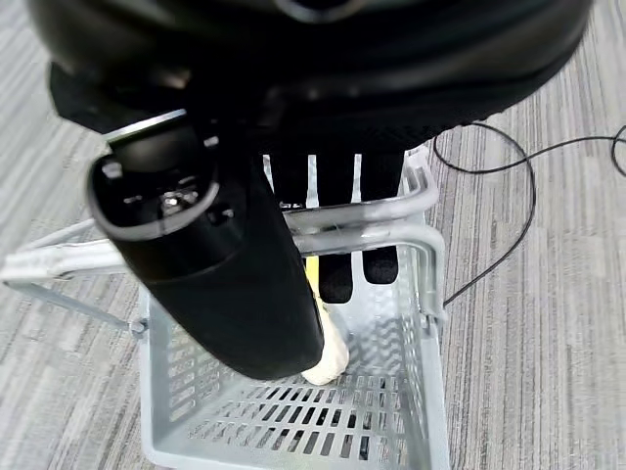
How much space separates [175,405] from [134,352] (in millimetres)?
489

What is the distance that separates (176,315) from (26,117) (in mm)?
1523

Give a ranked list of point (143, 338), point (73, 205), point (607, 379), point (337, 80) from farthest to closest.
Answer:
1. point (73, 205)
2. point (607, 379)
3. point (143, 338)
4. point (337, 80)

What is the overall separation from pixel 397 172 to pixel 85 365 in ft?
2.768

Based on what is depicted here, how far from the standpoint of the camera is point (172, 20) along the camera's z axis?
4.0cm

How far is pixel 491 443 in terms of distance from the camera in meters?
0.514

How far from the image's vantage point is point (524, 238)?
650 millimetres

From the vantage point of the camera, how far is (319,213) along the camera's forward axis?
0.099 m

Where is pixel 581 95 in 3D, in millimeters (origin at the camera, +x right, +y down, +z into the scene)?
(712, -395, 771)

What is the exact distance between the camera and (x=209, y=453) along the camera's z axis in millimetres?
245

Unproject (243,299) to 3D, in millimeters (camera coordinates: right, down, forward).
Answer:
(-15, 12, 63)

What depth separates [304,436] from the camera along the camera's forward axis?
0.913 feet

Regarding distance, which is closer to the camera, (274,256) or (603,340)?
(274,256)

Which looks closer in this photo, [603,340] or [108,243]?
[108,243]

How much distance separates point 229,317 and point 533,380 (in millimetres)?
682

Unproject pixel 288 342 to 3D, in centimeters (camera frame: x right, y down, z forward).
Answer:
(-0.6, 2.5, 7.6)

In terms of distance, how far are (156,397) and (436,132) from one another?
0.304m

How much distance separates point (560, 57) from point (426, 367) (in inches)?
7.81

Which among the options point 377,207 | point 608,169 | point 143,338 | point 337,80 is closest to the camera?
point 337,80

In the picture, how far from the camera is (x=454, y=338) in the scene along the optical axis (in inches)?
23.08

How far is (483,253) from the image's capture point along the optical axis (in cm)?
64.8

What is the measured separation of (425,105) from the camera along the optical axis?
52 mm

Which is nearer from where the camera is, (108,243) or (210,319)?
(210,319)
